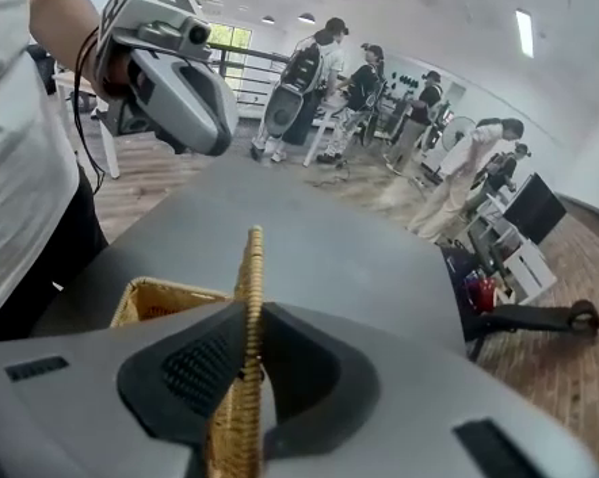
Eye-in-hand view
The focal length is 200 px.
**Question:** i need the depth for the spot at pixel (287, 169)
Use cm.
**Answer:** That's 216.8 centimeters.

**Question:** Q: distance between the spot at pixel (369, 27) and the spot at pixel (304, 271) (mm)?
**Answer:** Roughly 6245 millimeters.

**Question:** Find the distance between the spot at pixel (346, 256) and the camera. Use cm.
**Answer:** Looks like 49.1 centimeters.

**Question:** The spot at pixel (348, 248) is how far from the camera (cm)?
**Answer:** Roughly 51.2 centimeters from the viewpoint.

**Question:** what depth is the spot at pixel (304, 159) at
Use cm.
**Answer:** The depth is 249.1 centimeters.

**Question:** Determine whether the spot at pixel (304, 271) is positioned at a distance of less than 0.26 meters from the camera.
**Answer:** no

